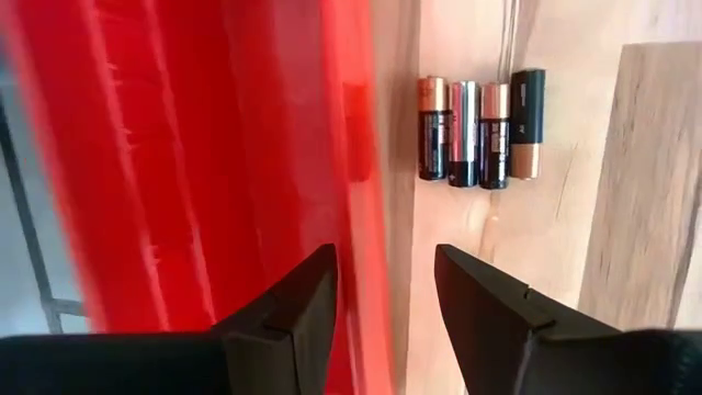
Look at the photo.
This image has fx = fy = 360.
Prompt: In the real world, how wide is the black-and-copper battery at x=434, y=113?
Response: 0.5 inches

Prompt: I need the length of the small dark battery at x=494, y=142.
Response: 2.0 inches

